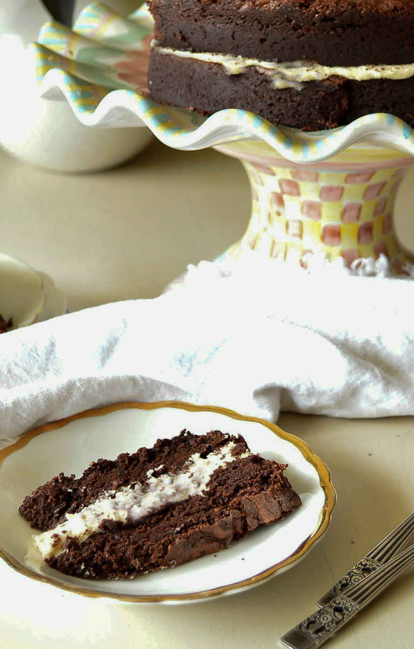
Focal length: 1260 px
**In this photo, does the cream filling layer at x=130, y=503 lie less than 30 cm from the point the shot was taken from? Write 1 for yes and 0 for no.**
0

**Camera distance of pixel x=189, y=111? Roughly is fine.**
68 cm

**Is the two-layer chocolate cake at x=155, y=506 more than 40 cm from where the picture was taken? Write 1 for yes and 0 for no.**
1

